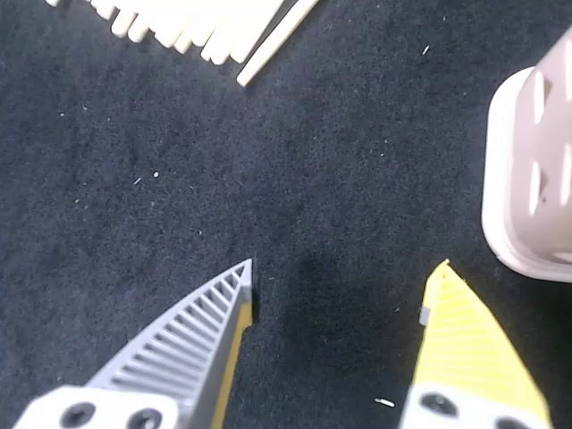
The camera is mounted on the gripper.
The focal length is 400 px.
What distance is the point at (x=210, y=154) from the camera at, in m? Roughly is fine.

Somewhere near 0.17 m.

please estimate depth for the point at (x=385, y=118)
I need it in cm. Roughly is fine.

It's about 16 cm away.

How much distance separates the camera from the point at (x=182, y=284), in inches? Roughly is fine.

That's 6 in.

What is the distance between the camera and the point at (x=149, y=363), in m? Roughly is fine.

About 0.09 m.

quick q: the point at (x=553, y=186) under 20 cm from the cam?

yes

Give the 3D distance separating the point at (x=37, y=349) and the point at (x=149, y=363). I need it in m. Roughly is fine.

Roughly 0.10 m in a straight line.

